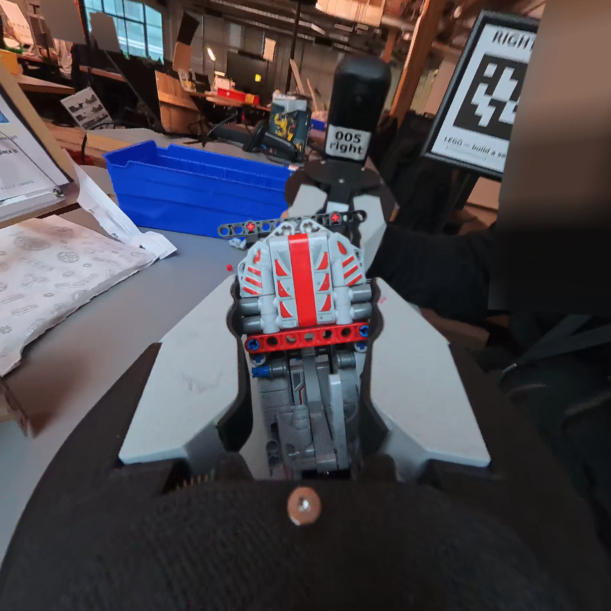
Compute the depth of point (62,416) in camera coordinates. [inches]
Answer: 8.1 in
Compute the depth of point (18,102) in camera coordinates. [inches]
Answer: 13.1 in
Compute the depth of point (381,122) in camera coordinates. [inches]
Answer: 115.4 in
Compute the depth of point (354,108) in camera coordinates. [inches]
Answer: 9.5 in
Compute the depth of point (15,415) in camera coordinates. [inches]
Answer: 6.8 in
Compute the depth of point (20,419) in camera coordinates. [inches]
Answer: 7.1 in
